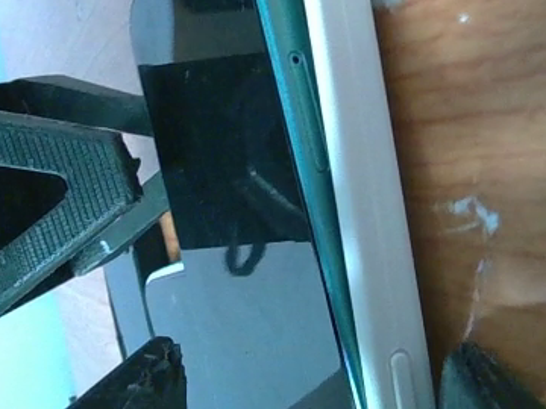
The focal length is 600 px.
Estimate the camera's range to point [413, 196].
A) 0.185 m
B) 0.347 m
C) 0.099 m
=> C
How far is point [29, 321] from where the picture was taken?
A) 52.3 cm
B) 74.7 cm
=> B
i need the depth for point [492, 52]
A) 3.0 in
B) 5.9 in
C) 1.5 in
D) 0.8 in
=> A
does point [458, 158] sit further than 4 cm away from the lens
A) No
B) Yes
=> B
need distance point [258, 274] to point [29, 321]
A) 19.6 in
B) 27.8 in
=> B
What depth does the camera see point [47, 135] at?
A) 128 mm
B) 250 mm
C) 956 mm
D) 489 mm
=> A
